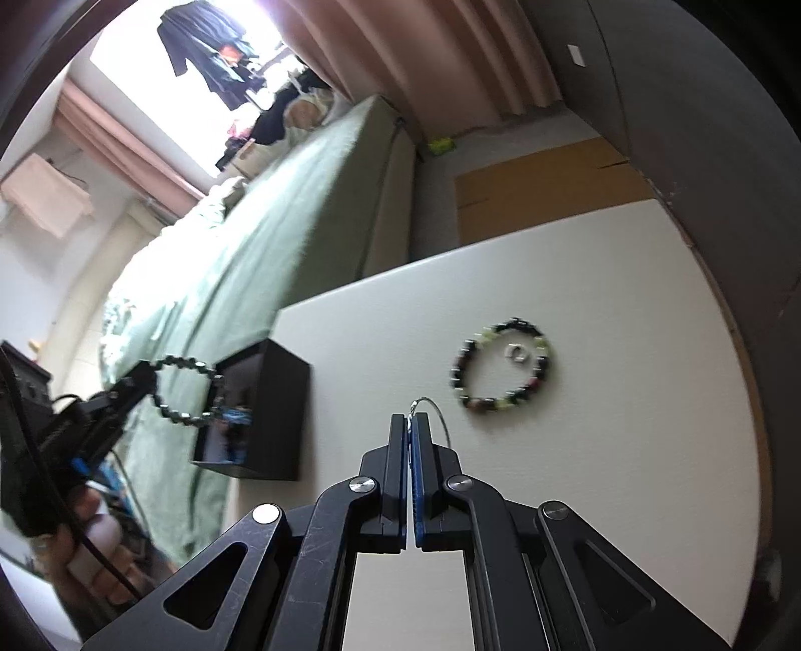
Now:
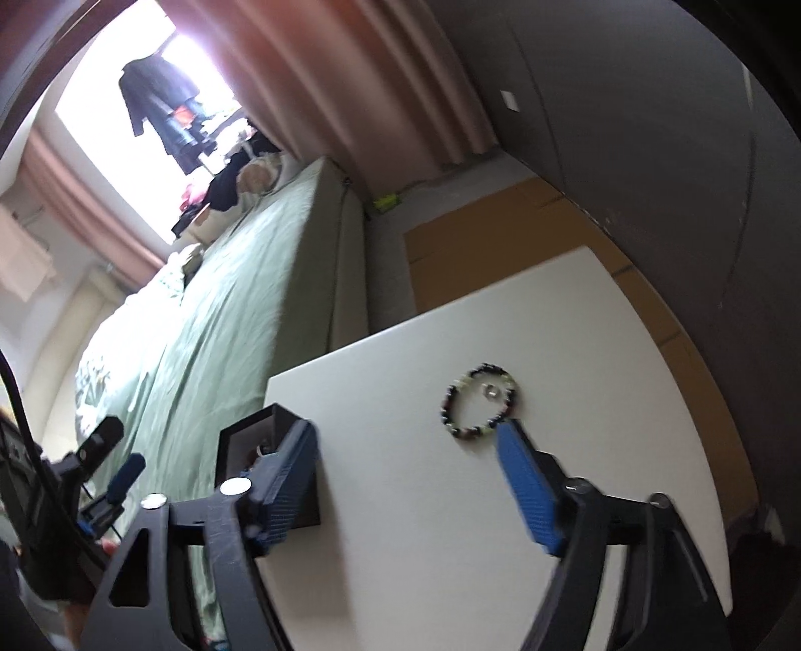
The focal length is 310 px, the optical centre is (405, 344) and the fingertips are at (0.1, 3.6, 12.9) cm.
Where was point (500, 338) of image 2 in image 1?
[538, 289]
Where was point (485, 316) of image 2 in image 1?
[524, 261]
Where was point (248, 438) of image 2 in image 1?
[244, 374]
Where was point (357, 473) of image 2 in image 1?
[346, 430]
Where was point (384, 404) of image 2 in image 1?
[389, 352]
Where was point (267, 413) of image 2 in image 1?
[255, 349]
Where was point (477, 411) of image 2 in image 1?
[497, 378]
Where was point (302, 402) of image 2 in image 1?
[303, 341]
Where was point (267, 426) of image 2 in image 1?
[257, 363]
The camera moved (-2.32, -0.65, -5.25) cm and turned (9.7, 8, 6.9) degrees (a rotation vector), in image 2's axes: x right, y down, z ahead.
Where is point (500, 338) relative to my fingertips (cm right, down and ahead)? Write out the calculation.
In image 1: (538, 289)
Lens distortion: too large to triangulate
Estimated depth: about 26.4 cm
Right of the camera: about 8.4 cm
Down from the camera: about -0.6 cm
Offset = (right, down, depth) - fingertips = (8.4, -0.6, 26.4) - (0.1, 3.6, 12.9) = (8.3, -4.2, 13.5) cm
Is that point where the fingertips would close? no
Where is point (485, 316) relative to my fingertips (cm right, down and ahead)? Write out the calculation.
In image 1: (524, 261)
Lens distortion: too large to triangulate
Estimated depth: about 28.5 cm
Right of the camera: about 7.6 cm
Down from the camera: about -2.6 cm
Offset = (right, down, depth) - fingertips = (7.6, -2.6, 28.5) - (0.1, 3.6, 12.9) = (7.5, -6.2, 15.6) cm
Is that point where the fingertips would close? no
